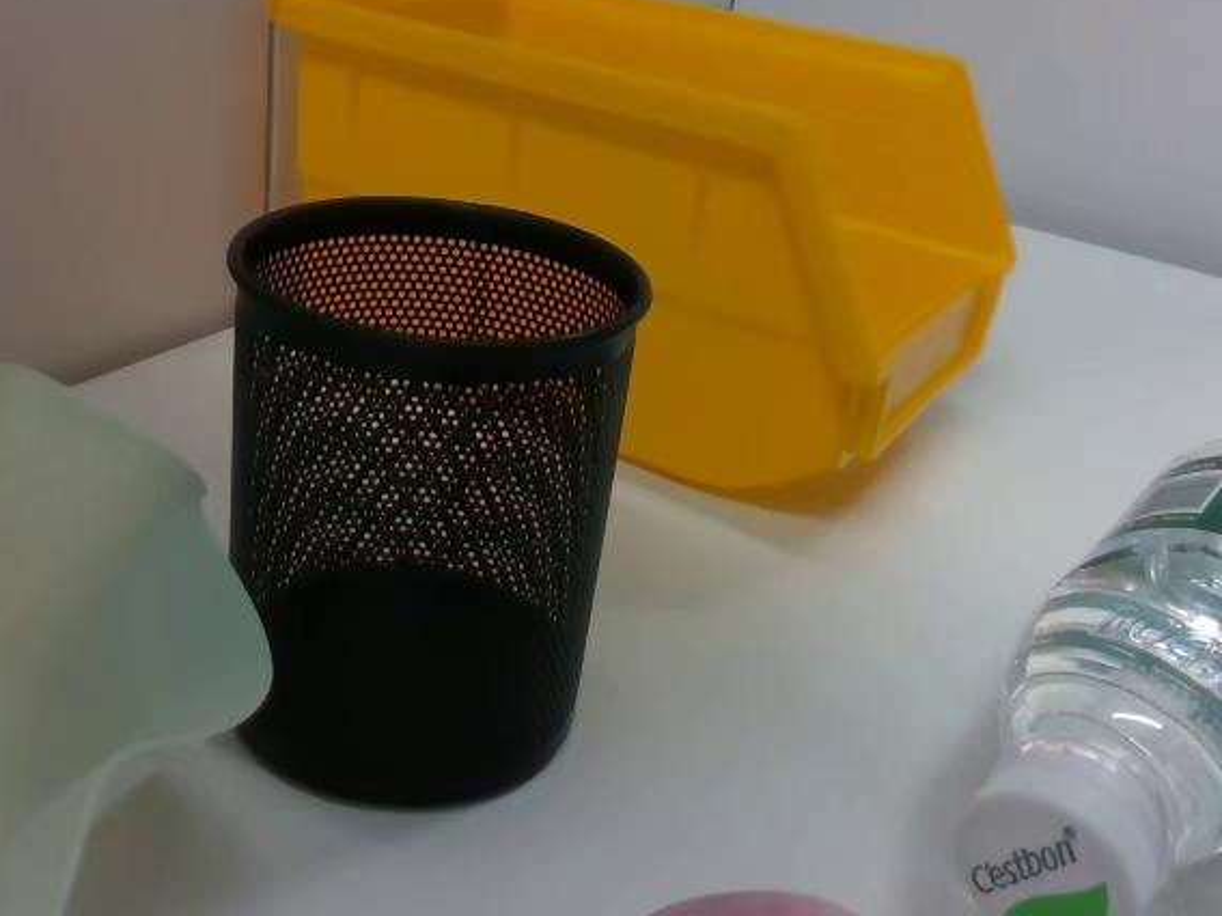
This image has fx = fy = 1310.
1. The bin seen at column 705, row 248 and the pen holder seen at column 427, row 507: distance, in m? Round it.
approx 0.15 metres
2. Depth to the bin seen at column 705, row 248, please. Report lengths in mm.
Estimated at 361 millimetres.
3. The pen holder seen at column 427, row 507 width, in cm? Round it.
Probably around 8 centimetres.
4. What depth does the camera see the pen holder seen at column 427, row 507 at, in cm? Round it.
I'd estimate 24 centimetres.
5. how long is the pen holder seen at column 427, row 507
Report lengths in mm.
Looks like 129 millimetres.
